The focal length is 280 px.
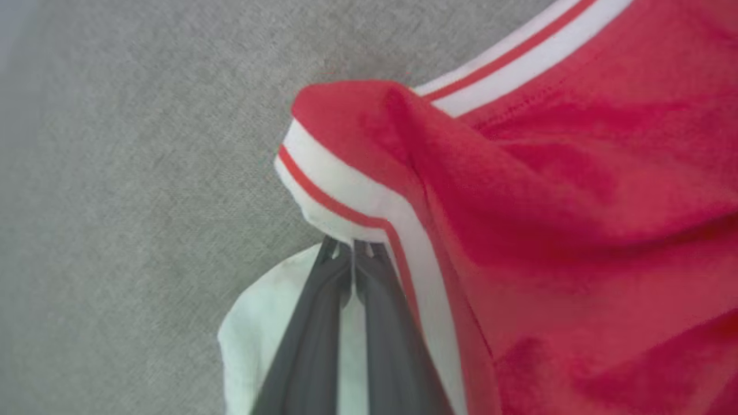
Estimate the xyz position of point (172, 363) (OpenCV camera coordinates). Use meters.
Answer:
(-0.085, 0.072, 0.119)

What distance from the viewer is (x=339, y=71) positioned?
98 millimetres

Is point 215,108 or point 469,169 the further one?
point 215,108

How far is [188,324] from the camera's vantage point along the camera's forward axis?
0.116 m

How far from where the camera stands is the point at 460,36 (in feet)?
0.296

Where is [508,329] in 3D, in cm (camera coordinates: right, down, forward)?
(4.7, 4.3, 9.1)

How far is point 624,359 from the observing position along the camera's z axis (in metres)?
0.086

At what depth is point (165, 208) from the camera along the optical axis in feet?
0.378

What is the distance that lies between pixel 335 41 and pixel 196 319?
0.123 metres

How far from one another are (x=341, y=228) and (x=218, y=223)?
0.056 meters

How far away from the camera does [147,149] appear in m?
0.116

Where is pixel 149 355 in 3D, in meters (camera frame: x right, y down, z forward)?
(-0.097, 0.070, 0.121)

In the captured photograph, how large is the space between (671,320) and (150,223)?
0.635ft

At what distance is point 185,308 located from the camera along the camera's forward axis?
116mm

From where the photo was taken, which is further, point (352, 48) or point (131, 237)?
point (131, 237)

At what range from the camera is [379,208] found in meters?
0.090

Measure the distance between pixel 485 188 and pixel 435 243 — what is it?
0.024 metres

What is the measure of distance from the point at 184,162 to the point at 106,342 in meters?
0.098

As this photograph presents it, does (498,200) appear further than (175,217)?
No

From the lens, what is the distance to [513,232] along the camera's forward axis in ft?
0.291

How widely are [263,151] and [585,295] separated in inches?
4.72
